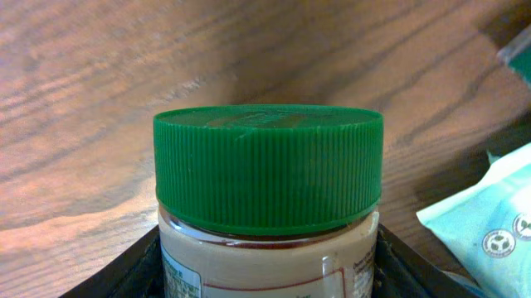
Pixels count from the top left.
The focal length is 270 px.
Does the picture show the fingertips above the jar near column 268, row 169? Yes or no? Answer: No.
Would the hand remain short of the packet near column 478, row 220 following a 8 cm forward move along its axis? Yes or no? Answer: No.
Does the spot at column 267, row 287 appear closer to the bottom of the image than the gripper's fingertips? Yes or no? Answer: Yes.
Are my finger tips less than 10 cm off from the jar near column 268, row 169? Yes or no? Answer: Yes.
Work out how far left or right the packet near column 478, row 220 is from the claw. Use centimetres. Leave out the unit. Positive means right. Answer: +10.5
